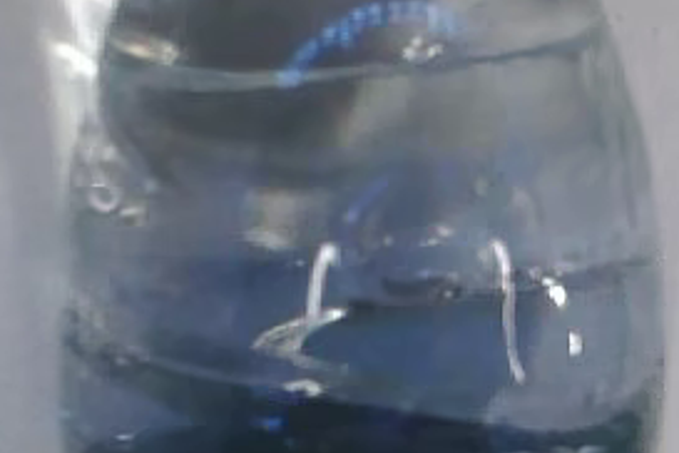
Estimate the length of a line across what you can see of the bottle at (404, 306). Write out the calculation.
True size ≈ 7.7 cm
Edge pixels: (70, 306), (660, 306)
Size in the image = 660 - 70 = 590 px
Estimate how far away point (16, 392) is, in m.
0.157
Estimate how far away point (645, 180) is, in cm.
15.7
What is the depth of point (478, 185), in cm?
14.9
